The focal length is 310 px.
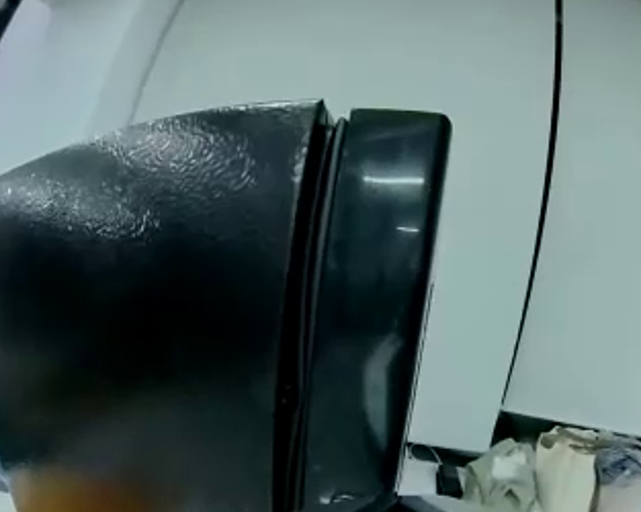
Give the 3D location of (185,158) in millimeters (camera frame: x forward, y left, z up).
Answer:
(143, 60, 45)

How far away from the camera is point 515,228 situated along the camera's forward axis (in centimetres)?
86.5

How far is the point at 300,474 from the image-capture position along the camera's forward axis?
106 millimetres

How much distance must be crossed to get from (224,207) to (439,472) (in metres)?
1.07

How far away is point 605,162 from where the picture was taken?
80.6 centimetres

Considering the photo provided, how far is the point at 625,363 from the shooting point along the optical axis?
2.250ft

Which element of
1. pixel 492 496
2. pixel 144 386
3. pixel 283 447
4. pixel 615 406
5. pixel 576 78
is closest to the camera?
pixel 283 447

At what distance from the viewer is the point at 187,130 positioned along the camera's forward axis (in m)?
0.14

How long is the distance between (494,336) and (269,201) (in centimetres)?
93.7

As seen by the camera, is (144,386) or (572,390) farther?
(572,390)

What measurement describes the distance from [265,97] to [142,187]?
1.22 m

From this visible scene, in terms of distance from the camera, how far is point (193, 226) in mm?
136

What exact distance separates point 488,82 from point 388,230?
117.1 centimetres

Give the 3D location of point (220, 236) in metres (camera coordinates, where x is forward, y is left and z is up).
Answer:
(0.131, 0.041, 0.009)

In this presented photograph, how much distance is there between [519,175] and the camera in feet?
2.90

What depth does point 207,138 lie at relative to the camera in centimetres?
14.1

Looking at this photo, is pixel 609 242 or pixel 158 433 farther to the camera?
pixel 609 242

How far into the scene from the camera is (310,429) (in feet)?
0.35

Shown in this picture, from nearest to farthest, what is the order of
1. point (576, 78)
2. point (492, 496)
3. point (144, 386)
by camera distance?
point (144, 386), point (492, 496), point (576, 78)

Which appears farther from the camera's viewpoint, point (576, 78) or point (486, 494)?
point (576, 78)

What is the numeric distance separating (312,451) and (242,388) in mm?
38

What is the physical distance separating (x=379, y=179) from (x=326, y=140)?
2.9 centimetres

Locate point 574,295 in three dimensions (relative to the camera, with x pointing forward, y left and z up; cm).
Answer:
(79.5, -81.9, -8.6)
